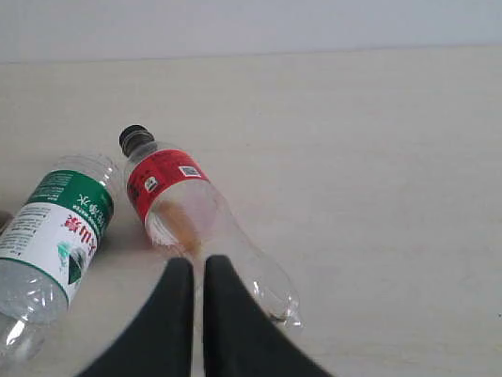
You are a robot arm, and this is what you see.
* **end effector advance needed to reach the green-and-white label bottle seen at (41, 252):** 0.160 m
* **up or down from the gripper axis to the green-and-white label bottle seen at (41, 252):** down
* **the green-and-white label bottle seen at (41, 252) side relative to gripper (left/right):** left
